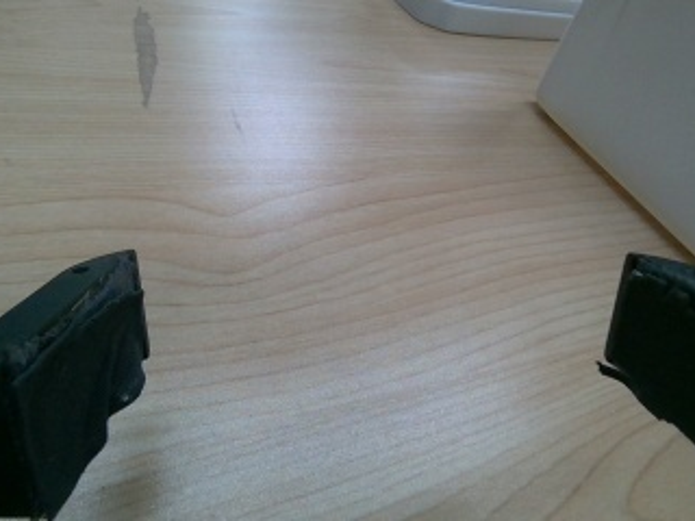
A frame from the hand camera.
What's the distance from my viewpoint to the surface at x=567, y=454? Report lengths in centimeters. 13.4 centimeters
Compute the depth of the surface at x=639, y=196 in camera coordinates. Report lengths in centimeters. 23.0 centimeters
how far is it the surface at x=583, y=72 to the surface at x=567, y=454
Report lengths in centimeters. 19.8 centimeters
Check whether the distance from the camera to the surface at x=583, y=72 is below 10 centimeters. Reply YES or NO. NO
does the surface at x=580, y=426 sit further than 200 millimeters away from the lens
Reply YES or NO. NO
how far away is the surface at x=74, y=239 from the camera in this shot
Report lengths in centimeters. 14.1 centimeters
